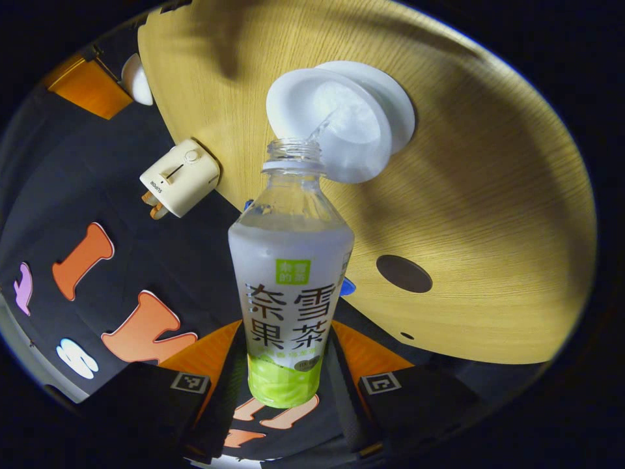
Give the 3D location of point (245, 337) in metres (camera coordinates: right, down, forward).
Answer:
(-0.041, 0.075, 0.113)

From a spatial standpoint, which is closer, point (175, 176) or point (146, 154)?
point (175, 176)

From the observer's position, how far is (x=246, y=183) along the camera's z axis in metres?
0.326

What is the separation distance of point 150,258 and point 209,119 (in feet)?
1.440

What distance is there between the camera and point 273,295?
0.261ft

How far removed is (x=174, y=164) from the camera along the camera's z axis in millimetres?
241

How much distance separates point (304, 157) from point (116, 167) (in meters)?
0.651

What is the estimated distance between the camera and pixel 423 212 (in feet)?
0.506

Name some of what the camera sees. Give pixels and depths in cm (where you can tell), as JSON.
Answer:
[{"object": "dark round coaster", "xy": [404, 274]}, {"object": "white teacup", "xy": [333, 127]}, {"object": "toaster", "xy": [180, 178], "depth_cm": 24.9}, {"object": "clear water bottle", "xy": [291, 260]}]

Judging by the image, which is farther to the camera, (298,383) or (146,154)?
(146,154)

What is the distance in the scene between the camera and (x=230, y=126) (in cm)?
20.0

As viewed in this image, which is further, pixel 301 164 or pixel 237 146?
pixel 237 146

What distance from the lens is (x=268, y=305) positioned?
0.267 feet

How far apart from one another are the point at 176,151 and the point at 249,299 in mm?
296

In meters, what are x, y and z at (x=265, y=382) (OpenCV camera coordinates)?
(-0.026, 0.109, 0.100)

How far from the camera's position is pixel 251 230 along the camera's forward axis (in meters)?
0.075

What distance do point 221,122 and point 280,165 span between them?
7.67 inches

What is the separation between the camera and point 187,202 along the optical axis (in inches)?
11.24
